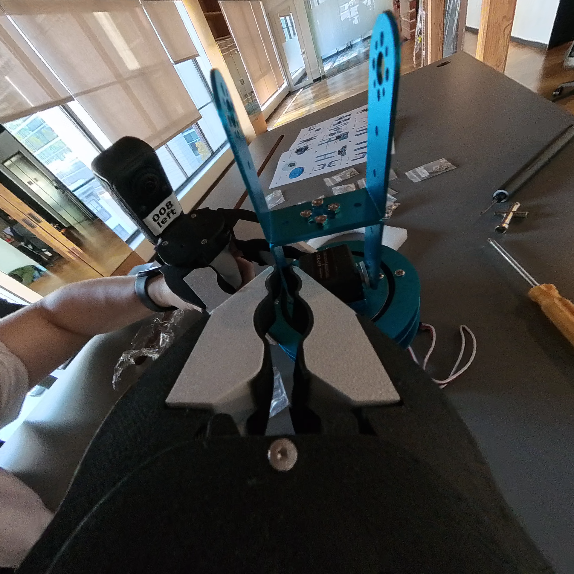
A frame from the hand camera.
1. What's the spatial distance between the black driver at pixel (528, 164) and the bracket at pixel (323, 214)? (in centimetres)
34.2 centimetres.
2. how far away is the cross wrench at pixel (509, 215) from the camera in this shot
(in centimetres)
25.8 centimetres.
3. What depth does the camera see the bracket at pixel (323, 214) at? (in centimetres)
12.4 centimetres.
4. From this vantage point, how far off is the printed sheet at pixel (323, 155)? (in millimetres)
595 millimetres.
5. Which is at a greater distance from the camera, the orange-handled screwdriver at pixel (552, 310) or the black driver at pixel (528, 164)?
The black driver.
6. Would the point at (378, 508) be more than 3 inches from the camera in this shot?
No.
